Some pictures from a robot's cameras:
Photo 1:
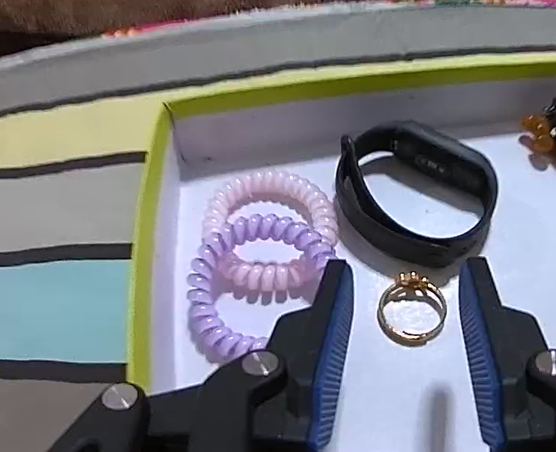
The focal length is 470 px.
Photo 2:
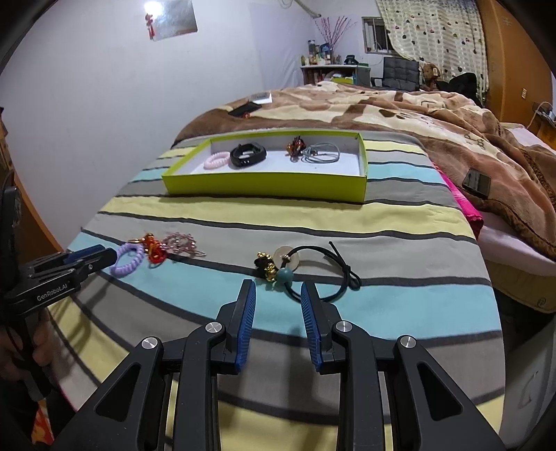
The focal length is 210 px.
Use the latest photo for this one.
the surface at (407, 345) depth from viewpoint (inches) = 2.4
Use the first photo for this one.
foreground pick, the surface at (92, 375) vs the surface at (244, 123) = surface at (92, 375)
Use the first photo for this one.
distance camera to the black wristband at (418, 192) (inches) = 7.4
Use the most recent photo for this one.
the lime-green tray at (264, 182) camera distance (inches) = 9.3
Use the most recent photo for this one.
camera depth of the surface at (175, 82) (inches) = 46.3
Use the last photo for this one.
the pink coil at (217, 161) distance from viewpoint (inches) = 14.1
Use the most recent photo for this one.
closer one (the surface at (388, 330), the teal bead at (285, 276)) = surface at (388, 330)
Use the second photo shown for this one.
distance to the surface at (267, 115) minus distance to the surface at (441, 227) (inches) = 25.1
